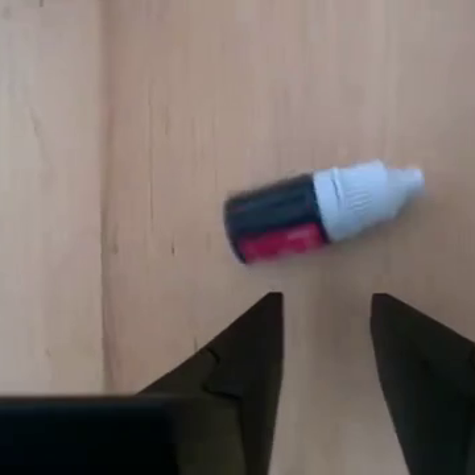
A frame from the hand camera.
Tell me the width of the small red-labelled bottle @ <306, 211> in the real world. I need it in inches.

0.7 inches

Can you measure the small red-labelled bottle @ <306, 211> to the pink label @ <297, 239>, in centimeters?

0.8 centimeters

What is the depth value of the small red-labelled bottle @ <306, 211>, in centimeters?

10.2 centimeters

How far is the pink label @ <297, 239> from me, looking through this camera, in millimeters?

105 millimeters

